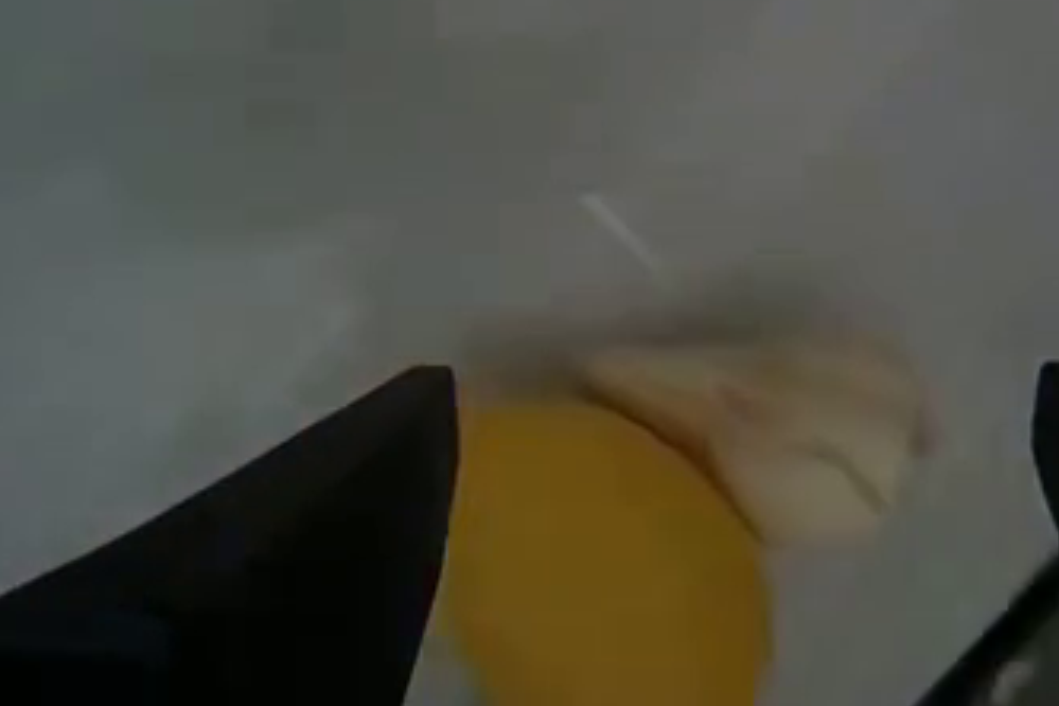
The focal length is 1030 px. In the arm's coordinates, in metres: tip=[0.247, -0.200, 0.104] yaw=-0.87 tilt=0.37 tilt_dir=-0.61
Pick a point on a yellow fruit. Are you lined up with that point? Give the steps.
Yellow fruit: pixel (605, 577)
Spot straight below the gripper: (516, 187)
Gap right in the picture ≈ 0.002 m
Gap up in the picture ≈ -0.059 m
Picture right, in the arm's axes = (cos(yaw), sin(yaw)) = (cos(-0.87), sin(-0.87)) = (0.645, -0.764)
Picture up, in the arm's axes = (-sin(yaw), cos(yaw)) = (0.764, 0.645)
Move = gap right × picture right + gap up × picture up = 0.002 × (0.645, -0.764) + (-0.059) × (0.764, 0.645) = (-0.044, -0.040) m
Goal = tip + move = (0.247, -0.200) + (-0.044, -0.040) = (0.203, -0.240) m
Distance to move = √((-0.044)² + (-0.040)²) = 0.059 m
Lined up (within 0.02 m)? 0.059 ≥ 0.02, so no
